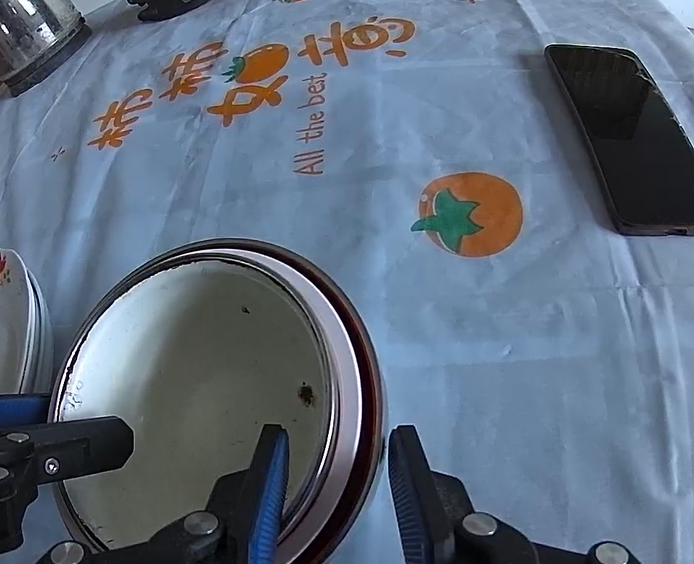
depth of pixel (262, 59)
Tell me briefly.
The camera is 13.1 inches from pixel (262, 59).

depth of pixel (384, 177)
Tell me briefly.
The camera is 9.4 inches from pixel (384, 177).

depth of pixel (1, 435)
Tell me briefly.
The camera is 3.6 inches from pixel (1, 435).

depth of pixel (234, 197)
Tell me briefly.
The camera is 10.1 inches from pixel (234, 197).

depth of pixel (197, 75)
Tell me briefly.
The camera is 13.5 inches from pixel (197, 75).

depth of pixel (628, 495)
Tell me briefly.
The camera is 5.4 inches from pixel (628, 495).

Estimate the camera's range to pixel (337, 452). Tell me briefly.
Estimated at 4.1 inches.

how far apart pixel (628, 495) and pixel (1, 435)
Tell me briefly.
Best guess: 8.7 inches.

